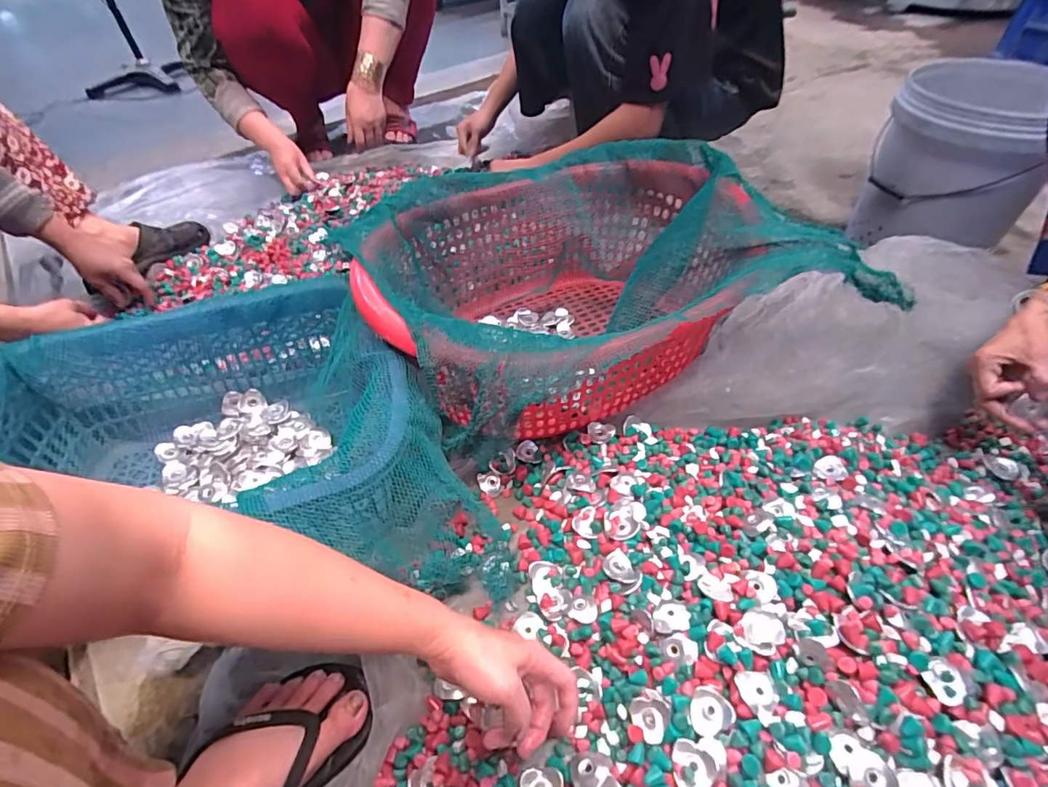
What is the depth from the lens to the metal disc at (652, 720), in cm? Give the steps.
Edges: (649, 689), (649, 744)
Actual span parallel to the image plane ~ 4.9 cm
Apparent span = 744 - 689 = 55 px
Focal length ~ 510 px
Distance from the camera = focal length * actual span / apparent span = 510 * 4.9 / 55 = 45.4 cm
